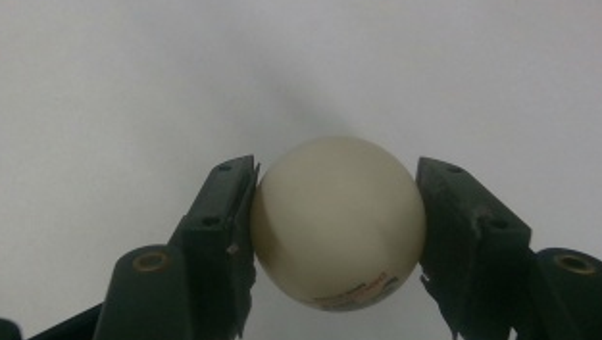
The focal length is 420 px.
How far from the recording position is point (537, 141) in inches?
9.34

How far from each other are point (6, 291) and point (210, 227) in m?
0.148

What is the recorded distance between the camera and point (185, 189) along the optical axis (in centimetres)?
18.9

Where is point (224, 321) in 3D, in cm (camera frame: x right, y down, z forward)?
(-1.3, 2.5, 6.9)

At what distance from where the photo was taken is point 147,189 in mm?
185

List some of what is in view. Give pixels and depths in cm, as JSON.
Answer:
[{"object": "smooth cream ball", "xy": [335, 221], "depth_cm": 7.0}]

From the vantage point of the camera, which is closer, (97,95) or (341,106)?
(97,95)

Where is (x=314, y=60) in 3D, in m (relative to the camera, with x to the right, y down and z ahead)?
(0.007, -0.057, 0.219)

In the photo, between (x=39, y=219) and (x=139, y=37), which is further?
(x=139, y=37)

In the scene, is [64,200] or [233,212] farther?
[64,200]

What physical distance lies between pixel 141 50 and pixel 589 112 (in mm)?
255

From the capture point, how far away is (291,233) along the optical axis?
0.072m

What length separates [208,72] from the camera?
8.05 inches

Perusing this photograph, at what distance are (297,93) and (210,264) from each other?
0.156 metres

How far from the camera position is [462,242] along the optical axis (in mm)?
70

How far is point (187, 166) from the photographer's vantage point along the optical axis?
19.1 centimetres

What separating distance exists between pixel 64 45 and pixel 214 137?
0.082 m

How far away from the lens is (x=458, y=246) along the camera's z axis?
71mm
